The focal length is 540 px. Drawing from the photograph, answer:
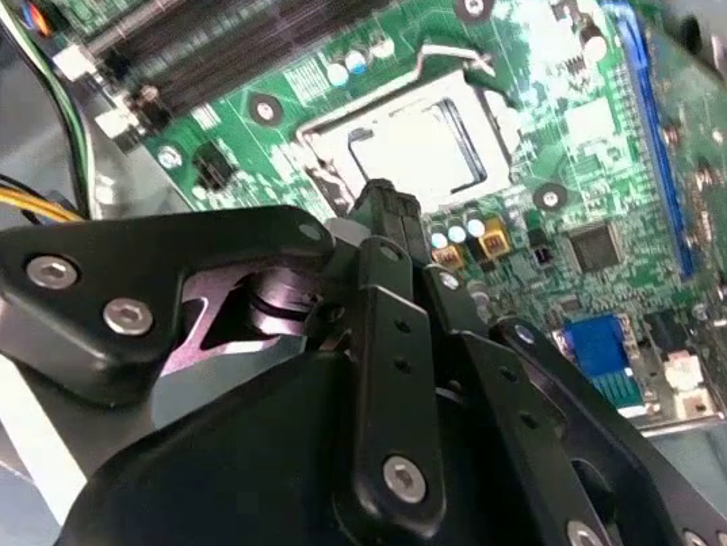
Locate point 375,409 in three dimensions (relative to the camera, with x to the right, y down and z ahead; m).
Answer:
(0.002, 0.018, 0.073)

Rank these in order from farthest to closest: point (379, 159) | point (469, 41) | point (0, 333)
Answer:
point (379, 159) > point (469, 41) > point (0, 333)

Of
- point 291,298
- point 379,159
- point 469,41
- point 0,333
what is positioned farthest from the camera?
point 379,159

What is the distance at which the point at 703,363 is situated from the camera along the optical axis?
8.32 inches

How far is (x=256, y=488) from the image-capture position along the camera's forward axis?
0.062 m

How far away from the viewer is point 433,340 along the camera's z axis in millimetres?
110

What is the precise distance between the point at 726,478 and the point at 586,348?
6.3 cm

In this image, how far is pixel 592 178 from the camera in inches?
7.49

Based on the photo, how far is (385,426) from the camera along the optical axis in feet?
0.232

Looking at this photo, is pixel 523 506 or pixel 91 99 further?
pixel 91 99

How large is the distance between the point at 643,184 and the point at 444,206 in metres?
0.070

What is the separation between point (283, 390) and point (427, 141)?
4.90 inches

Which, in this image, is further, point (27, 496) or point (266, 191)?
point (266, 191)

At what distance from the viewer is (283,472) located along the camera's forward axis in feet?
0.216

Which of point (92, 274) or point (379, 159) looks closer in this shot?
point (92, 274)

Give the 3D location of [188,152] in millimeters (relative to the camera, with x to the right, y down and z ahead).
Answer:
(-66, -45, 197)

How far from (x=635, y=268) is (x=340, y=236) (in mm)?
142

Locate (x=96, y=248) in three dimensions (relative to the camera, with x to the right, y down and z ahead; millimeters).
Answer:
(-41, -4, 80)

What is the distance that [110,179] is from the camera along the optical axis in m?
0.218

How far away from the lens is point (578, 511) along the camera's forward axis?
2.86 inches

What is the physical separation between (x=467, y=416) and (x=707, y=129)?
8.7 cm

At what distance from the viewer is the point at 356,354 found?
8.5 centimetres
